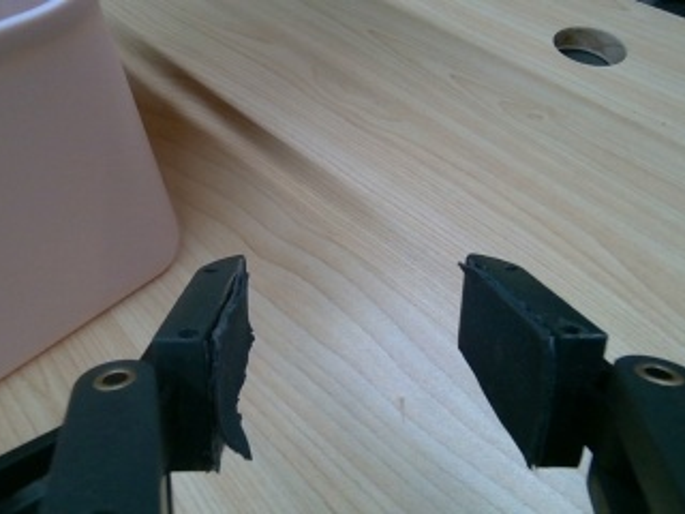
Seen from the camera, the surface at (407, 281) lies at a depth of 22.1 centimetres.
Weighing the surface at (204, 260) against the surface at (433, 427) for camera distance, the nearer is the surface at (433, 427).
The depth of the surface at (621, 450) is 6.6 centimetres.
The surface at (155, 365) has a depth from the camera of 7.0 centimetres.
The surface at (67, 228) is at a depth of 16.0 centimetres.
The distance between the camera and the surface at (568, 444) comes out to 7.5 centimetres.
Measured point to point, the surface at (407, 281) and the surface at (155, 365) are 16.2 centimetres apart.
